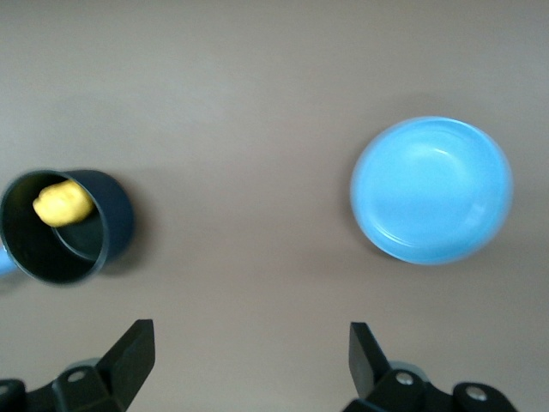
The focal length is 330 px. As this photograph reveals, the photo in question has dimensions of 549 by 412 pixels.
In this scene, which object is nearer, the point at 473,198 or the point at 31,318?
the point at 473,198

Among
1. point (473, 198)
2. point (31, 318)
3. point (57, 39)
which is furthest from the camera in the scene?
point (31, 318)

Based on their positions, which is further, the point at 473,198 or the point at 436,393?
the point at 473,198

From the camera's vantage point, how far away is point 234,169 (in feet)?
1.650

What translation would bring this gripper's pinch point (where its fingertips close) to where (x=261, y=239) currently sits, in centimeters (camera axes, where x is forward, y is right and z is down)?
(35.3, -1.3, -0.9)

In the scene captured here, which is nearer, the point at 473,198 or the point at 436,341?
the point at 473,198

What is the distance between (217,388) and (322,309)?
0.791 ft

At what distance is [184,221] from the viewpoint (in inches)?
20.81

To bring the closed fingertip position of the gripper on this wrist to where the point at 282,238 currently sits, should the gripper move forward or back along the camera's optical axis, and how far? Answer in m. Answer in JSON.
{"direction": "forward", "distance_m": 0.348}

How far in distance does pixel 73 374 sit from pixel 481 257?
519 mm

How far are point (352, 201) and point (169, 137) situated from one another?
293 mm

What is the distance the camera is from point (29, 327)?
0.602 meters

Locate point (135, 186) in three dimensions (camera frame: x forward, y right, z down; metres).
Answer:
(0.529, -0.226, -0.033)

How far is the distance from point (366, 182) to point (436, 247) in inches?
5.37

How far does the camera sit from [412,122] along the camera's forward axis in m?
0.441

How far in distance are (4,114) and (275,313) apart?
54.9cm

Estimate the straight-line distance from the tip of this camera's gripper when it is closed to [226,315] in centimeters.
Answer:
40.9

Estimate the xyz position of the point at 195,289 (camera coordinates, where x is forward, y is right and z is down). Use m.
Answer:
(0.548, -0.135, 0.136)

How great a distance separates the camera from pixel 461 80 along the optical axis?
43.8cm

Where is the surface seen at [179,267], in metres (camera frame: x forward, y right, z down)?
(0.544, -0.159, 0.099)

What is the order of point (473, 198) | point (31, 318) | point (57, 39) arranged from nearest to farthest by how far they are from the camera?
point (473, 198)
point (57, 39)
point (31, 318)

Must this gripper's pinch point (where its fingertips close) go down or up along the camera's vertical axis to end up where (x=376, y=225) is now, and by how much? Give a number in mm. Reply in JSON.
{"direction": "up", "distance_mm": 34}

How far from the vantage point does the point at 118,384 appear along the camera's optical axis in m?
0.116

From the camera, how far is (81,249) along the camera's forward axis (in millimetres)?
533

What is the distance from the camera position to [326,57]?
45.6 cm

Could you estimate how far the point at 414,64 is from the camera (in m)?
0.442

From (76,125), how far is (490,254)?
65.8cm
